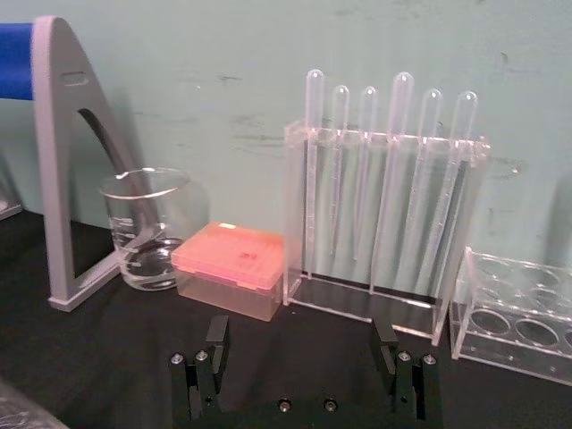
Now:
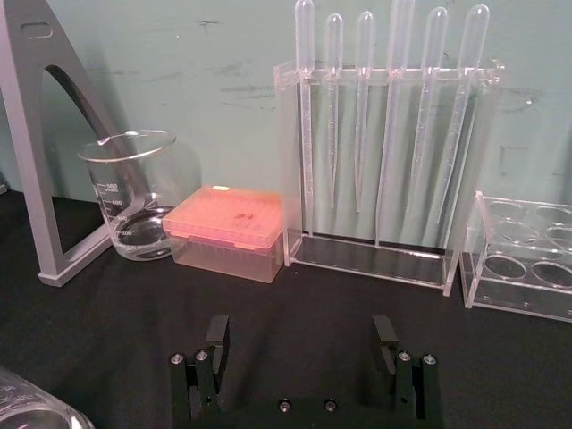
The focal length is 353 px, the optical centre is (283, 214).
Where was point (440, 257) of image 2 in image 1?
[430, 307]
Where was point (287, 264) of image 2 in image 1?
[285, 304]
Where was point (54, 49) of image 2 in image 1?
[87, 94]
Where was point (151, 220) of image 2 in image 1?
[158, 251]
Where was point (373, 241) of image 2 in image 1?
[368, 286]
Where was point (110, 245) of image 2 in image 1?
[118, 273]
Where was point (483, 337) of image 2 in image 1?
[466, 389]
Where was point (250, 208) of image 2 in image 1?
[254, 248]
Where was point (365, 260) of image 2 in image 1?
[360, 304]
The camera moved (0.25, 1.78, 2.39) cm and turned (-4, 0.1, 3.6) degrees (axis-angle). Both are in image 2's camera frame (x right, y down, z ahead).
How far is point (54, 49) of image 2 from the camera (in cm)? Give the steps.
Match in image 1: (87, 94)
Lens distortion: small
With the camera's turn undone = (87, 94) rotated by (4, -0.1, -3.6) degrees = (73, 79)
Disparity in y = 79 - 49 = 30 px
Pixels from centre = 79 - 214 = -135 px
Depth = (focal length * move down - pixels from centre * move ahead) / disparity = (353 * 1.78 - (-135) * 2.39) / 30 = (628.34 - (-322.65)) / 30 = 950.99 / 30 = 31.7 cm
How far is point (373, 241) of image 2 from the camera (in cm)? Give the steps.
Match in image 1: (368, 286)
Lens distortion: small
With the camera's turn undone = (368, 286) rotated by (4, -0.1, -3.6) degrees = (370, 255)
Disparity in y = 255 - 241 = 14 px
Pixels from centre = 255 - 214 = 41 px
Depth = (focal length * move down - pixels from centre * move ahead) / disparity = (353 * 1.78 - 41 * 2.39) / 14 = (628.34 - 97.99) / 14 = 530.35 / 14 = 37.9 cm
